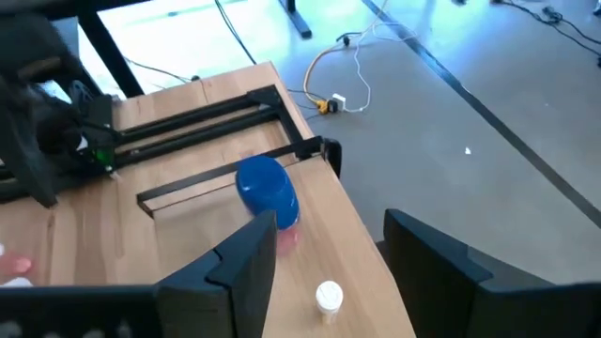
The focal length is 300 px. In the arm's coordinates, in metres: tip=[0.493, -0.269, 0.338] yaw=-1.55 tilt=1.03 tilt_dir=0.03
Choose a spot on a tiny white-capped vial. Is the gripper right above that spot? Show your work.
Tiny white-capped vial: at (329, 295)
Spot straight below the gripper: (326, 305)
Gap right in the picture: about 0.001 m
Gap up in the picture: about 0.006 m
Picture right, in the arm's axes = (cos(yaw), sin(yaw)) = (cos(-1.55), sin(-1.55)) = (0.021, -1.000)
Picture up, in the arm's axes = (-sin(yaw), cos(yaw)) = (1.000, 0.021)
Move = gap right * picture right + gap up * picture up = 0.001 * (0.021, -1.000) + 0.006 * (1.000, 0.021) = (0.006, -0.001) m
Goal = tip + move = (0.493, -0.269) + (0.006, -0.001) = (0.499, -0.270) m
Distance to move = sqrt(0.006^2 + (-0.001)^2) = 0.006 m
Lined up (within 0.02 m)? 0.006 < 0.02, so yes
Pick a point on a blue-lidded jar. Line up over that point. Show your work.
Blue-lidded jar: at (264, 184)
Spot straight below the gripper: (326, 305)
Gap right in the picture: about -0.045 m
Gap up in the picture: about 0.082 m
Picture right, in the arm's axes = (cos(yaw), sin(yaw)) = (cos(-1.55), sin(-1.55)) = (0.021, -1.000)
Picture up, in the arm's axes = (-sin(yaw), cos(yaw)) = (1.000, 0.021)
Move = gap right * picture right + gap up * picture up = -0.045 * (0.021, -1.000) + 0.082 * (1.000, 0.021) = (0.081, 0.047) m
Goal = tip + move = (0.493, -0.269) + (0.081, 0.047) = (0.574, -0.222) m
Distance to move = sqrt(0.081^2 + 0.047^2) = 0.094 m
Lined up already (within 0.02 m)? 0.094 >= 0.02, so no
